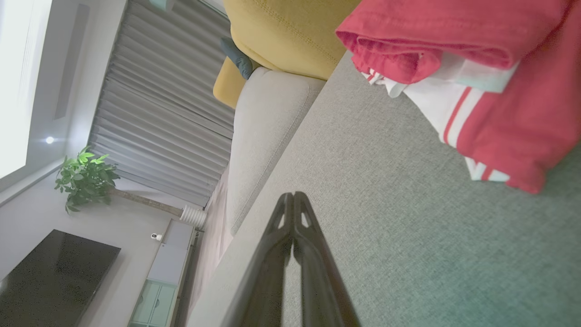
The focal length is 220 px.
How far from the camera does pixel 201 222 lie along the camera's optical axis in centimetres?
346.5

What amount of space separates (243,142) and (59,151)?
4.03 meters

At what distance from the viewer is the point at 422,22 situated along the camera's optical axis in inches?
4.83

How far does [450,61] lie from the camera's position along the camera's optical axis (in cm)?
12.9

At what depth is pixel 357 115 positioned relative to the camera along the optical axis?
234 mm

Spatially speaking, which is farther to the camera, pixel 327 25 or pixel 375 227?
pixel 327 25

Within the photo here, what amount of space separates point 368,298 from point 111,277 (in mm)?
3017

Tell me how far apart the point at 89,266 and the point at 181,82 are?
2583 millimetres

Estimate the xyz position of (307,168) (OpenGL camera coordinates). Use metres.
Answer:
(0.021, 0.017, -0.281)

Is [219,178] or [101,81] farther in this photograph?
[219,178]

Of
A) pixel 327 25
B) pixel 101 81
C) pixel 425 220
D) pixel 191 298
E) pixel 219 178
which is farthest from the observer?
pixel 219 178

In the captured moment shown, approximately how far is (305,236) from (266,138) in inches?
23.74

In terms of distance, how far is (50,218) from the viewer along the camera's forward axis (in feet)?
7.95

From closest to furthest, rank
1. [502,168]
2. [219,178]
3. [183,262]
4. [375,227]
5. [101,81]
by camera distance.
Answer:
1. [502,168]
2. [375,227]
3. [183,262]
4. [101,81]
5. [219,178]

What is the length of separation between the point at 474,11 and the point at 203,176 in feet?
13.81

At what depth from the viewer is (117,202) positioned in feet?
10.19

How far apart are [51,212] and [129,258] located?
1056 mm

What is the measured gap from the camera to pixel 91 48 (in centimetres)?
278.5

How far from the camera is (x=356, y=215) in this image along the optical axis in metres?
0.18

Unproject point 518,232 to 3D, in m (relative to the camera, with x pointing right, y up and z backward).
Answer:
(0.105, -0.023, -0.100)

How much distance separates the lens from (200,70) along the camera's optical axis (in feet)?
10.60

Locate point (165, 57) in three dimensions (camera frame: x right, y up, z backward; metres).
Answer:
(-1.749, 1.732, -3.078)

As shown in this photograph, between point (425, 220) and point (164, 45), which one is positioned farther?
point (164, 45)
